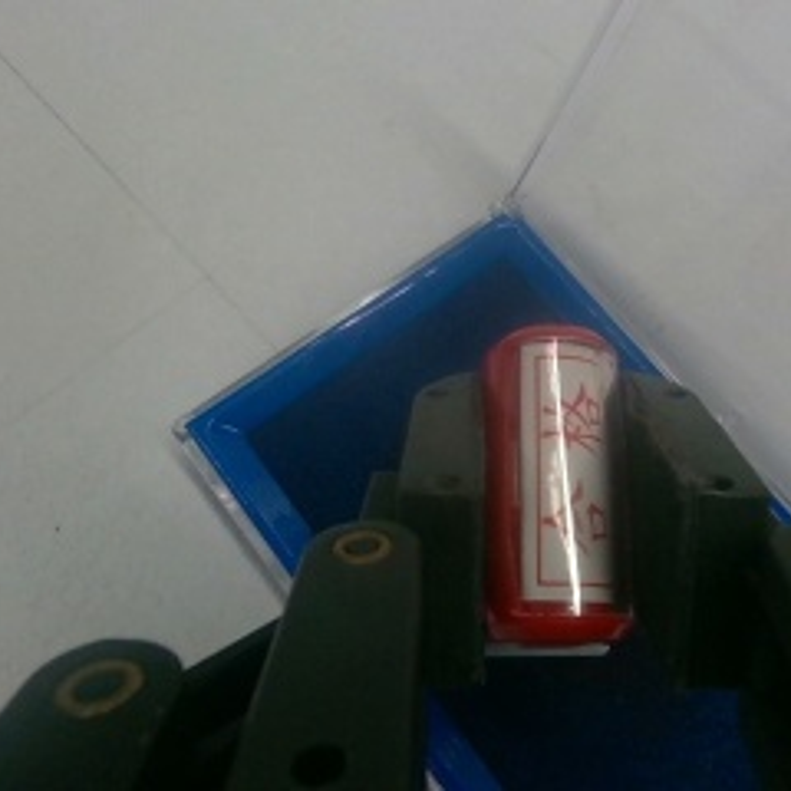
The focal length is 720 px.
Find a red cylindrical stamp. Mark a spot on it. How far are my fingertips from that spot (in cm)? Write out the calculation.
Where the fingertips would meet: at (543, 436), depth ≈ 11.2 cm
Red cylindrical stamp: at (552, 364), depth ≈ 10.4 cm
Forward = object depth − fingertip depth = 10.4 − 11.2 = -0.8 cm
Right of the fingertips ≈ 0.1 cm
Down from the fingertips ≈ -1.1 cm
Distance = √(forward² + right² + down²) = √((-0.8)² + 0.1² + (-1.1)²) = 1.4 cm
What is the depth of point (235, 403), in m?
0.139
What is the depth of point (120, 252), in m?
0.167
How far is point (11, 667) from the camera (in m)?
0.137
